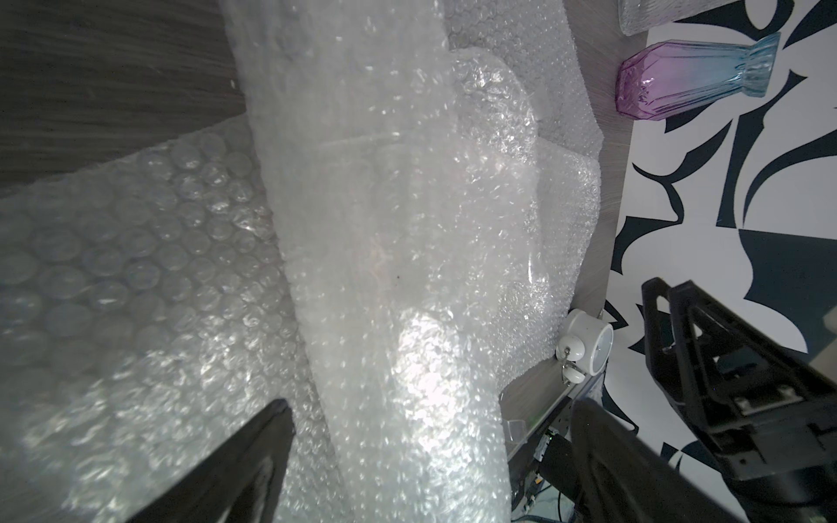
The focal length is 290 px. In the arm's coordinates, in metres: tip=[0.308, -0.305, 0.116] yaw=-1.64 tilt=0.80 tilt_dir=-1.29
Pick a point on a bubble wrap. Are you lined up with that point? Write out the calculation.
Bubble wrap: pixel (152, 345)
Spot straight below the gripper: (388, 386)
Offset right in the image ~ -0.062 m
Offset up in the image ~ 0.011 m
Image right, in the arm's axes = (cos(yaw), sin(yaw)) = (cos(-1.64), sin(-1.64)) = (-0.069, -0.998)
Image up, in the arm's axes = (-sin(yaw), cos(yaw)) = (0.998, -0.069)
Move = offset right * image right + offset up * image up = -0.062 * (-0.069, -0.998) + 0.011 * (0.998, -0.069) = (0.015, 0.061) m
Target = tip + move = (0.308, -0.305) + (0.015, 0.061) = (0.323, -0.244) m
Length of the move = sqrt(0.015**2 + 0.061**2) = 0.063 m
Lined up (within 0.02 m)? 0.063 >= 0.02, so no
